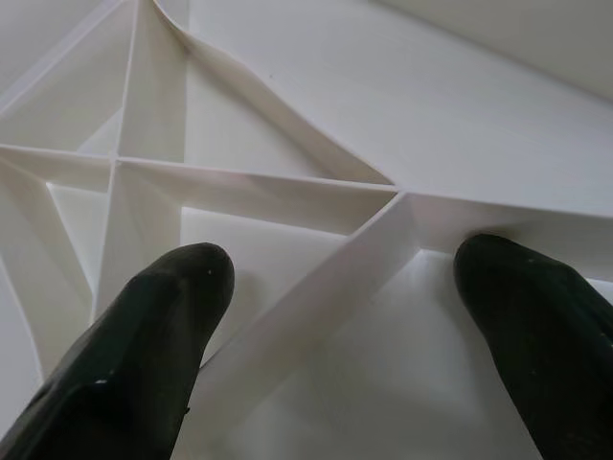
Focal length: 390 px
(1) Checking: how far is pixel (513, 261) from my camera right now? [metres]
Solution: 0.076
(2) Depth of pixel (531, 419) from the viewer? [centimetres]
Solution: 6.9
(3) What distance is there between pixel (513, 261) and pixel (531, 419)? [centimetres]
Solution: 2.9
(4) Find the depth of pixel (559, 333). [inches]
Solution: 2.4
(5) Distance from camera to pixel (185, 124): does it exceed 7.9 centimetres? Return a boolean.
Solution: True
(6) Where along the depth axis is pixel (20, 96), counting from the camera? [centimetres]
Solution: 15.7
